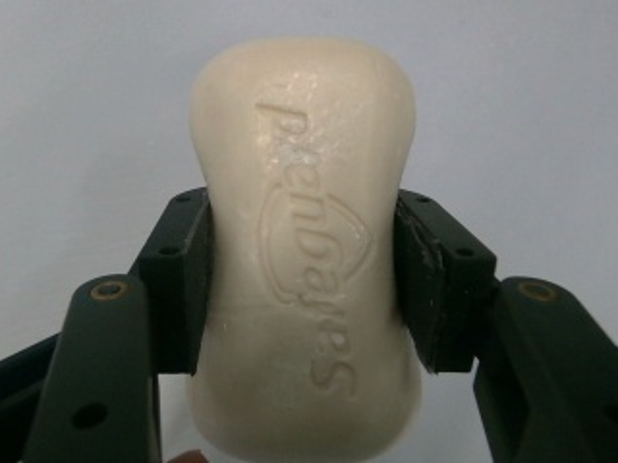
Q: Roughly how far is pixel (70, 76) from the soap at (308, 261) in the actual scene? Answer in centimetres. Round it.
A: About 13 cm apart.
Q: How far is pixel (10, 215) from me, looking through this camera? Answer in centimetres. Round it.
A: Somewhere near 14 cm.
Q: Verify: the soap at (308, 261) has smaller depth from the camera than pixel (566, 191).
A: Yes.
Q: Which has the larger depth value, pixel (476, 153) or pixel (338, 299)?
A: Pixel (476, 153) is further away.
Q: which one is more distant pixel (70, 76) or pixel (460, 336)
A: Farther: pixel (70, 76)
Q: Is pixel (354, 39) out past 30 cm from the camera?
A: No.
Q: what's the real distance pixel (338, 299) to pixel (476, 153)
Answer in centimetres. Round it.
A: About 11 cm apart.
